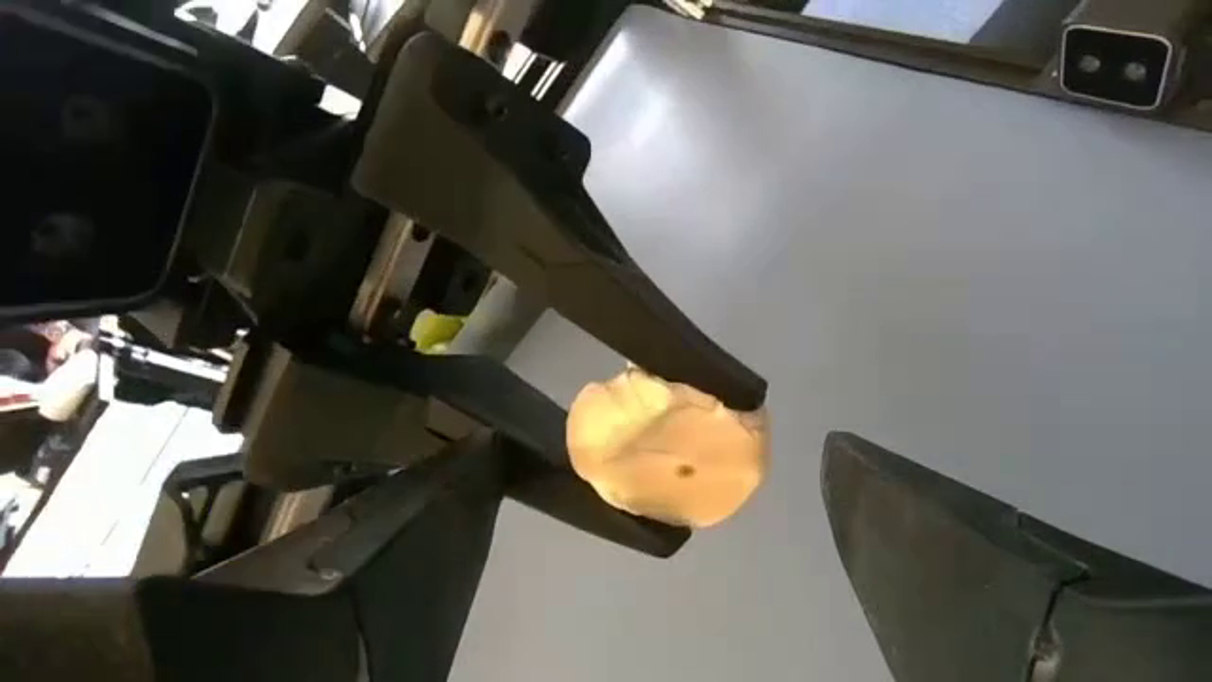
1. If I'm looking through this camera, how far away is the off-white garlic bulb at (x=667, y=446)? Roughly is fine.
9 cm
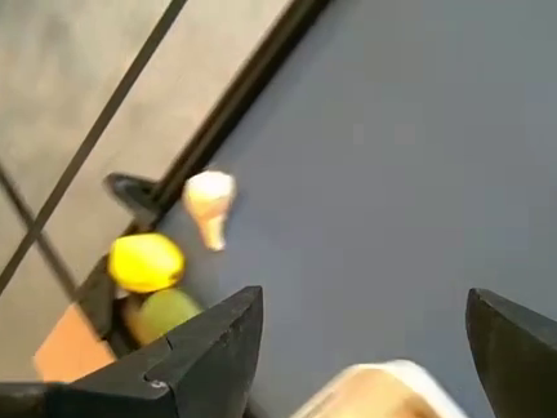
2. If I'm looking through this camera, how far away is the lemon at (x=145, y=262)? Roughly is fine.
35 cm
